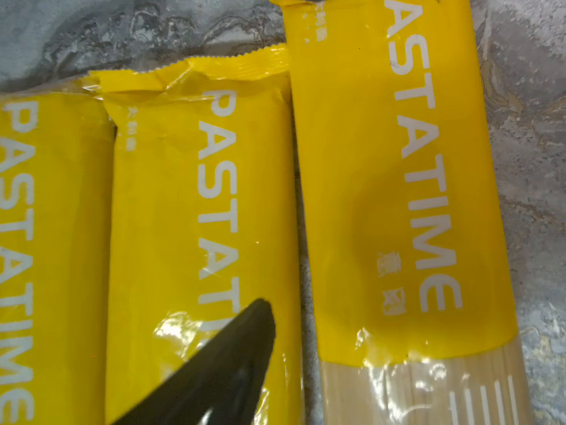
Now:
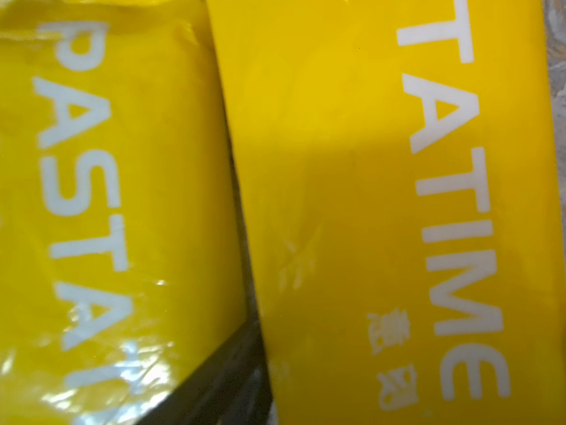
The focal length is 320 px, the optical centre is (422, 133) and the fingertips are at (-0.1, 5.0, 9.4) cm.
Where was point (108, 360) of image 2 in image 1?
[223, 288]
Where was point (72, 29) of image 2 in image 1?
[219, 94]
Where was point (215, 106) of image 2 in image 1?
[290, 136]
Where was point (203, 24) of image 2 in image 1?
[287, 89]
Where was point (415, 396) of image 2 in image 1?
[404, 308]
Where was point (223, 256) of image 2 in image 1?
[290, 229]
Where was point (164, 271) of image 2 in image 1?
[257, 234]
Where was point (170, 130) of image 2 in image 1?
[266, 149]
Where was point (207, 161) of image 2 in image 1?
[283, 169]
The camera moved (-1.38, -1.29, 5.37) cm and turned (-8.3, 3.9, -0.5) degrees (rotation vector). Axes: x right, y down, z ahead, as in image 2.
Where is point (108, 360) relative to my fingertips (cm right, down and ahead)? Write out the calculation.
Match in image 1: (223, 288)
Lens distortion: small
Corrected for the turn = (223, 288) rotated by (8.3, -3.9, 0.5) degrees = (203, 238)
Disparity in y = 238 - 360 = -122 px
Pixels from centre = 238 - 133 = 105 px
Depth = (focal length * move down - pixels from centre * move ahead) / disparity = (320 * (-1.29) - 105 * 5.37) / (-122) = (-412.8 - 563.85) / (-122) = -976.65 / (-122) = 8.0 cm
Right of the camera: about -7.9 cm
Down from the camera: about 5.4 cm
From the fingertips = (right, down, depth) - fingertips = (-7.9, 5.4, 8.0) - (-0.1, 5.0, 9.4) = (-7.8, 0.4, -1.4) cm
Is that point where the fingertips would close? no
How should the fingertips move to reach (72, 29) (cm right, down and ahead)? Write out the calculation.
Match in image 1: (219, 94)
Lens distortion: small
Corrected for the turn = (219, 94) rotated by (8.3, -3.9, 0.5) degrees = (181, 41)
Disparity in x = 181 - 72 = 109 px
Pixels from centre = 181 - 422 = -241 px
Depth = (focal length * move right - pixels from centre * move ahead) / disparity = (320 * (-1.38) - (-241) * 5.37) / 109 = (-441.6 - (-1294.17)) / 109 = 852.57 / 109 = 7.8 cm
Right of the camera: about -8.6 cm
Down from the camera: about -2.4 cm
From the fingertips = (right, down, depth) - fingertips = (-8.6, -2.4, 7.8) - (-0.1, 5.0, 9.4) = (-8.5, -7.4, -1.6) cm
Is that point where the fingertips would close? no
